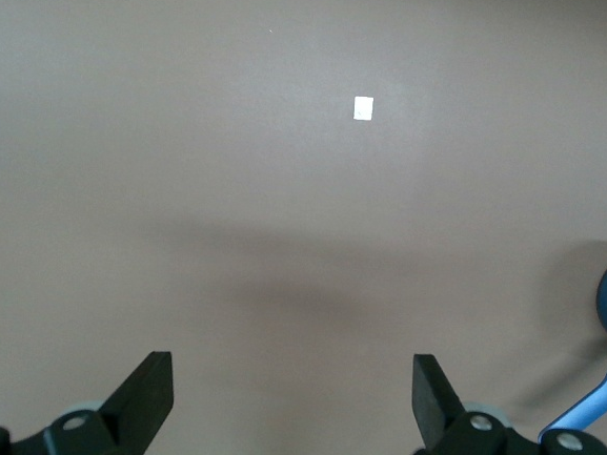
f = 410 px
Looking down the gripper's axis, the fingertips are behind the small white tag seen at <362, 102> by 15.9in.
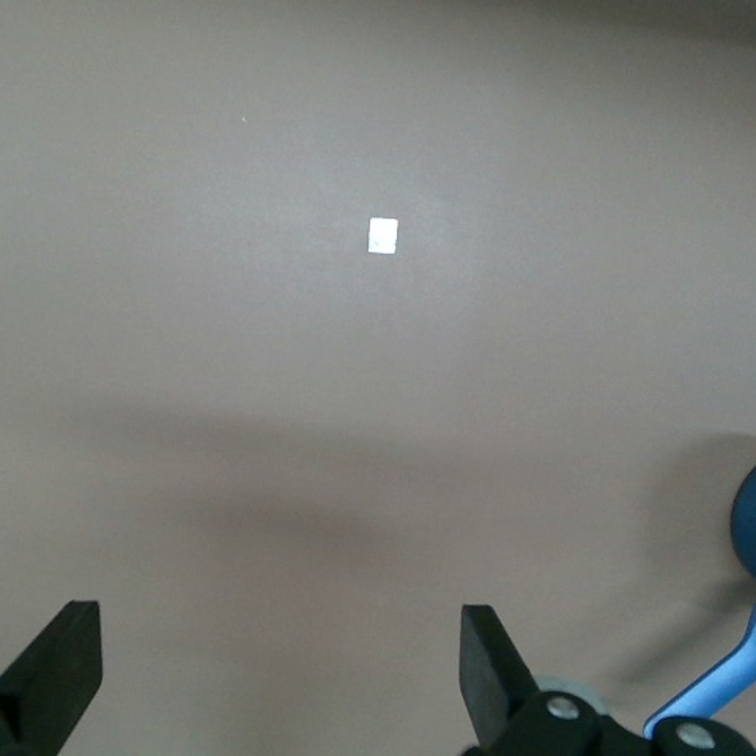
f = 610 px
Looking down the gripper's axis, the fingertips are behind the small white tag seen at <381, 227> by 15.9in.
